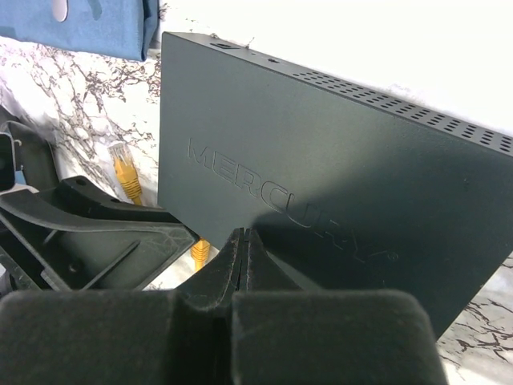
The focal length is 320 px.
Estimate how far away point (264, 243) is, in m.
0.149
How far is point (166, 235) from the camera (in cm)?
19.2
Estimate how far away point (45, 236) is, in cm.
19.8
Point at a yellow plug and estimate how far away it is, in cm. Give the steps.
Position in the image: (127, 176)
Edges: (117, 177), (136, 172)
Size in the image = √((136 - 117)² + (177 - 172)²) = 20 px
Actual size ≈ 1.6 cm
Distance from the camera = focal length · actual size / size in the image = 320 · 1.6 / 20 = 25.6 cm
